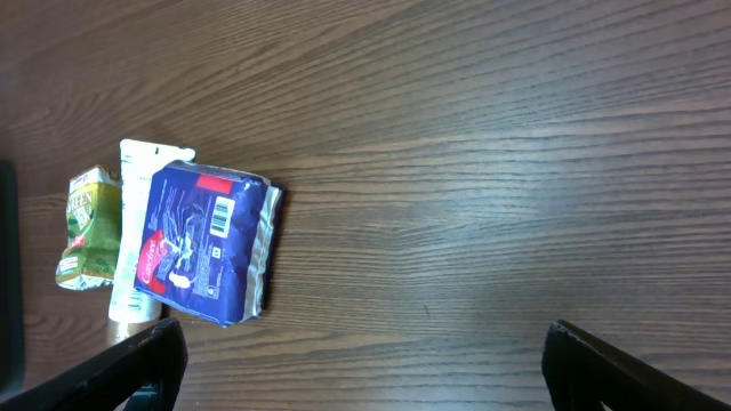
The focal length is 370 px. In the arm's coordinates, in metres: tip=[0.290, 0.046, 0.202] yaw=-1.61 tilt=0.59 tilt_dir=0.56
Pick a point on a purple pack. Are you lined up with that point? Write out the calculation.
Purple pack: pixel (214, 206)
Where the gripper would land: (458, 260)
Offset right in the image ≈ -0.196 m
Offset up in the image ≈ 0.043 m
Image right, in the arm's axes = (cos(yaw), sin(yaw)) = (cos(-1.61), sin(-1.61)) = (-0.039, -0.999)
Image up, in the arm's axes = (-sin(yaw), cos(yaw)) = (0.999, -0.039)
Move = offset right * image right + offset up * image up = -0.196 * (-0.039, -0.999) + 0.043 * (0.999, -0.039) = (0.051, 0.194) m
New position = tip + move = (0.290, 0.046) + (0.051, 0.194) = (0.341, 0.240) m
Length of the move = sqrt(0.051^2 + 0.194^2) = 0.201 m
Lined up (within 0.02 m)? 0.201 >= 0.02, so no
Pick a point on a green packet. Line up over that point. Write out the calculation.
Green packet: pixel (85, 270)
Where the gripper would land: (458, 260)
Offset right in the image ≈ -0.370 m
Offset up in the image ≈ -0.022 m
Image right, in the arm's axes = (cos(yaw), sin(yaw)) = (cos(-1.61), sin(-1.61)) = (-0.039, -0.999)
Image up, in the arm's axes = (-sin(yaw), cos(yaw)) = (0.999, -0.039)
Move = offset right * image right + offset up * image up = -0.370 * (-0.039, -0.999) + (-0.022) * (0.999, -0.039) = (-0.008, 0.370) m
New position = tip + move = (0.290, 0.046) + (-0.008, 0.370) = (0.282, 0.416) m
Length of the move = sqrt((-0.008)^2 + 0.370^2) = 0.370 m
Lined up before moving (within 0.02 m)? 0.370 >= 0.02, so no
